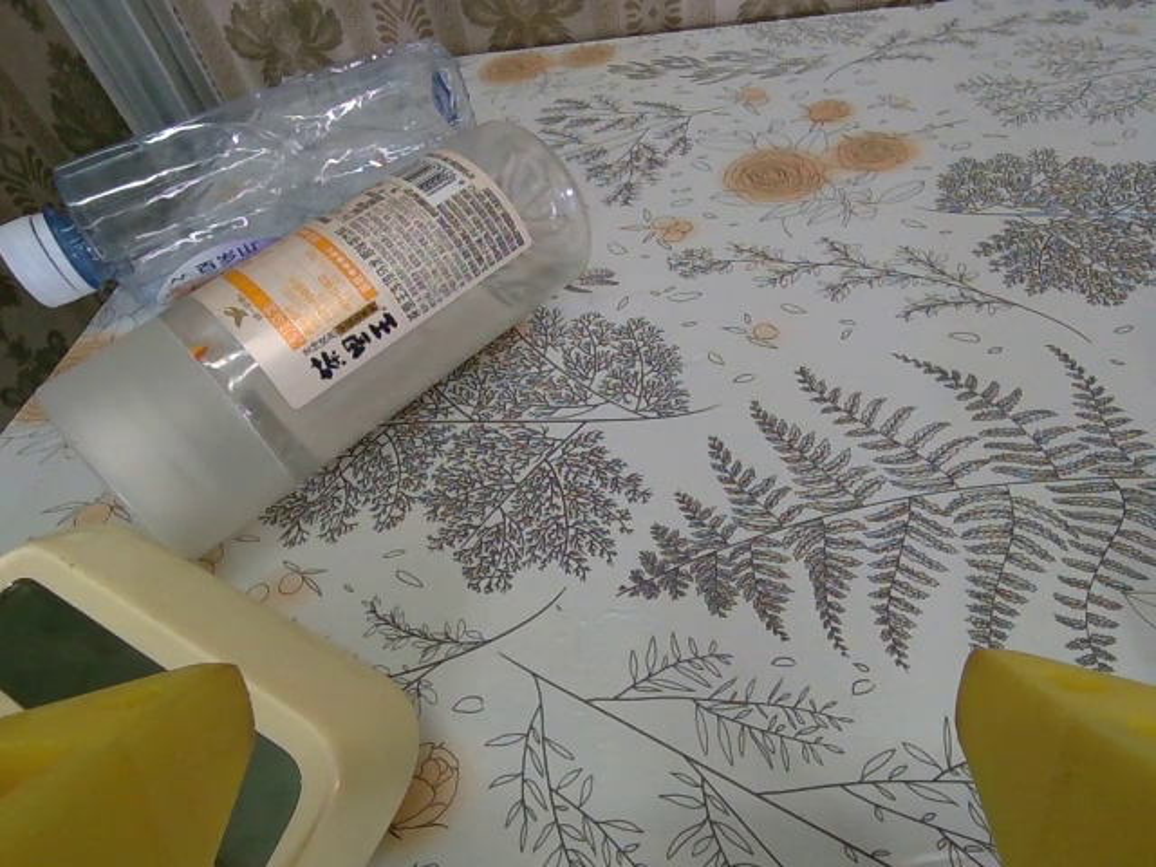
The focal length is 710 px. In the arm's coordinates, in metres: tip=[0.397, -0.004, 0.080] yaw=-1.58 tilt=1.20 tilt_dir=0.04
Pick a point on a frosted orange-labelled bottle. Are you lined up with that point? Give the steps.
Frosted orange-labelled bottle: at (345, 327)
Spot straight below the gripper: (638, 821)
Offset right in the image ≈ -0.066 m
Offset up in the image ≈ 0.105 m
Image right, in the arm's axes = (cos(yaw), sin(yaw)) = (cos(-1.58), sin(-1.58)) = (-0.009, -1.000)
Image up, in the arm's axes = (-sin(yaw), cos(yaw)) = (1.000, -0.009)
Move = offset right × image right + offset up × image up = -0.066 × (-0.009, -1.000) + 0.105 × (1.000, -0.009) = (0.106, 0.065) m
New position = tip + move = (0.397, -0.004) + (0.106, 0.065) = (0.503, 0.061) m
Length of the move = √(0.106² + 0.065²) = 0.124 m
Lined up (within 0.02 m)? 0.124 ≥ 0.02, so no
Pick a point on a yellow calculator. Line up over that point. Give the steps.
Yellow calculator: at (322, 690)
Spot straight below the gripper: (638, 821)
Offset right in the image ≈ -0.063 m
Offset up in the image ≈ 0.022 m
Image right, in the arm's axes = (cos(yaw), sin(yaw)) = (cos(-1.58), sin(-1.58)) = (-0.009, -1.000)
Image up, in the arm's axes = (-sin(yaw), cos(yaw)) = (1.000, -0.009)
Move = offset right × image right + offset up × image up = -0.063 × (-0.009, -1.000) + 0.022 × (1.000, -0.009) = (0.023, 0.063) m
New position = tip + move = (0.397, -0.004) + (0.023, 0.063) = (0.420, 0.059) m
Length of the move = √(0.023² + 0.063²) = 0.067 m
Lined up before the move (within 0.02 m)? 0.067 ≥ 0.02, so no
